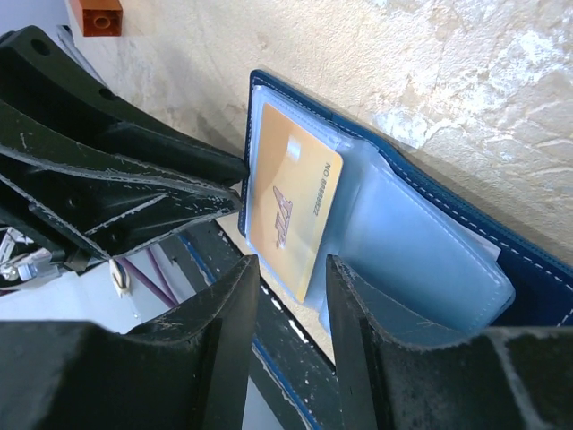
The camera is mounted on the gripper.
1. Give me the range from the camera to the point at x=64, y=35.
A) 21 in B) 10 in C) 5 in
A
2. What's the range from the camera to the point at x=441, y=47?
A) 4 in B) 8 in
A
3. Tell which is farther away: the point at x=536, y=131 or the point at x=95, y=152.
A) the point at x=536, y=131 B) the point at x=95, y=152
B
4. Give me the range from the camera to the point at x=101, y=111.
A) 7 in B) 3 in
A
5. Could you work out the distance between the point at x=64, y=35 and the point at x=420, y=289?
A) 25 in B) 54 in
A
